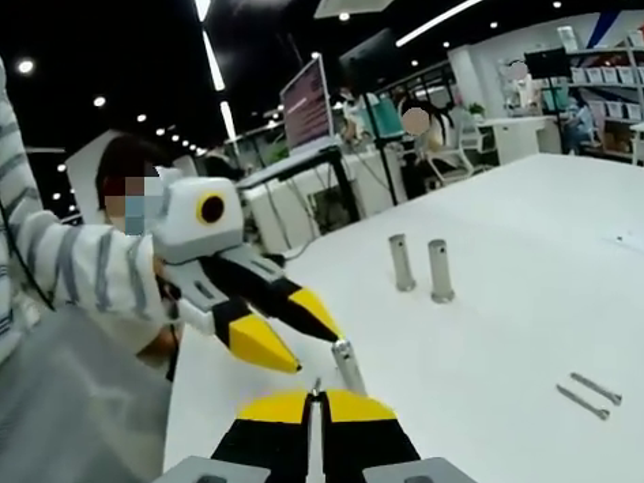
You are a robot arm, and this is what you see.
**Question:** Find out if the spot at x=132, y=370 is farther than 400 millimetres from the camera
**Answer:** No

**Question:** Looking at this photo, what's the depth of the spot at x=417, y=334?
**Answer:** 25.2 centimetres

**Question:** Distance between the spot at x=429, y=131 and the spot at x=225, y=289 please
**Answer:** 219.3 centimetres

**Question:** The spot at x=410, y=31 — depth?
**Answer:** 374.5 centimetres

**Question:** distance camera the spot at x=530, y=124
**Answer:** 246.8 centimetres

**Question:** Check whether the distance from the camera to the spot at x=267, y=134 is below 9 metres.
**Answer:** Yes

